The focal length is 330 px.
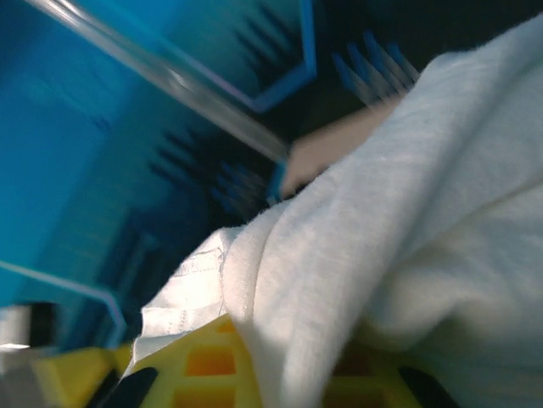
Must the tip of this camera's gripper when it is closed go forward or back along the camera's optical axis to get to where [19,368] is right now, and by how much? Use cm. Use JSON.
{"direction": "forward", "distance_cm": 13.2}

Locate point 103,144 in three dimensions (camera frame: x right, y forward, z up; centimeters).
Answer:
(-36.1, 70.2, 13.5)

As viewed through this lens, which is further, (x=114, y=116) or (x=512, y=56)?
(x=114, y=116)

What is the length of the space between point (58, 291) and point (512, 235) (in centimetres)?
73.9

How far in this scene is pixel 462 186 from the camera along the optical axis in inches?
2.69

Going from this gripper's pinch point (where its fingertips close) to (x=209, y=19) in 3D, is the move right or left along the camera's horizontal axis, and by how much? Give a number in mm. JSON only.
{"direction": "left", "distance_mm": 119}

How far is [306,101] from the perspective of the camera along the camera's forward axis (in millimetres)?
721

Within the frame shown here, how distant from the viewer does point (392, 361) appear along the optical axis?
6.4 centimetres

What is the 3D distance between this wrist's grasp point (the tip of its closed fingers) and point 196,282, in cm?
4.2

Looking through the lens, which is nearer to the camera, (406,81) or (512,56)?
(512,56)

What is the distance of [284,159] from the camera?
93.2cm

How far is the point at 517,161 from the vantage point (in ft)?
0.233

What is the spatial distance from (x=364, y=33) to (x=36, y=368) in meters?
0.582

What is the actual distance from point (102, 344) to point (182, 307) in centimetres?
65.8

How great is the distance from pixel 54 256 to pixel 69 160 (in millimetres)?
192

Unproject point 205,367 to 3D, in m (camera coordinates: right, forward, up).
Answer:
(-0.014, 0.071, -0.034)

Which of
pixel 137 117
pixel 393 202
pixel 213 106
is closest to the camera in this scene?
pixel 393 202

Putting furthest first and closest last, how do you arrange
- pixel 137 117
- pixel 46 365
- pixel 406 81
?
pixel 137 117
pixel 406 81
pixel 46 365

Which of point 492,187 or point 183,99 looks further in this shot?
point 183,99

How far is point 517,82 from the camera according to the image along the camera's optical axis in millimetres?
74

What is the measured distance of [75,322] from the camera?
2.081 feet

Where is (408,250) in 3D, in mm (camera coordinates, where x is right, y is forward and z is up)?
(26, 64, -8)

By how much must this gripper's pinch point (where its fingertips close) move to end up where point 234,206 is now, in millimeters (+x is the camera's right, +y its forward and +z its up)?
(-99, 759, 38)

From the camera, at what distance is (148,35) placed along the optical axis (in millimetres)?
695

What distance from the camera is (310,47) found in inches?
23.15

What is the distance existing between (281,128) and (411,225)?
2.664 feet
